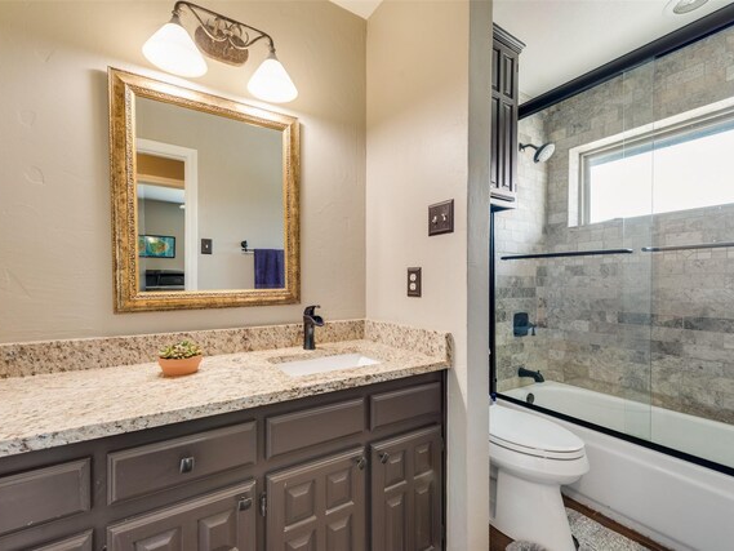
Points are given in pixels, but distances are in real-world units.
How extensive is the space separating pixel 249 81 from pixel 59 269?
3.44 ft

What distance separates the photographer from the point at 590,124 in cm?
244

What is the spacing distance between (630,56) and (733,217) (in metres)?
1.11

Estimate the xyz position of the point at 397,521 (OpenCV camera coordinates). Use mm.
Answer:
(108, 891, 1165)

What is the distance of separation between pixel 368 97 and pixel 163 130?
1049mm

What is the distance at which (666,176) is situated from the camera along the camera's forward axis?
2.19 metres

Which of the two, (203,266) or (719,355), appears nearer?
(203,266)

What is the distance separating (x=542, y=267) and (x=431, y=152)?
1672 mm

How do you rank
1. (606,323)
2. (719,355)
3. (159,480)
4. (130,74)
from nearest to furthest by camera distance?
(159,480) < (130,74) < (719,355) < (606,323)

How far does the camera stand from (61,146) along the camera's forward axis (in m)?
1.05

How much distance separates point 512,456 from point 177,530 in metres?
1.35

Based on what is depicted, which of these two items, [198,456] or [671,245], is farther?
[671,245]

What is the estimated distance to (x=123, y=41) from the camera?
1160 mm

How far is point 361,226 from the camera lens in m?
1.74

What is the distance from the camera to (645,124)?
7.37 ft

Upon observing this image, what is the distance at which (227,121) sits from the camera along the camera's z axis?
4.55ft

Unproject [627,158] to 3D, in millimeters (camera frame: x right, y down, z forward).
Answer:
(1821, -825, 2341)

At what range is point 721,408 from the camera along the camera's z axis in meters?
1.96

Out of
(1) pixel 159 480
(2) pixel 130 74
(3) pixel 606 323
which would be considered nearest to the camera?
(1) pixel 159 480

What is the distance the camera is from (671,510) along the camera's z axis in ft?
5.02

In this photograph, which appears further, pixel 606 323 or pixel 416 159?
pixel 606 323

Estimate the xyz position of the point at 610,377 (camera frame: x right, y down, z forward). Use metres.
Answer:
(1.70, 0.71, 2.33)

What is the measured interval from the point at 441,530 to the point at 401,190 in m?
1.45
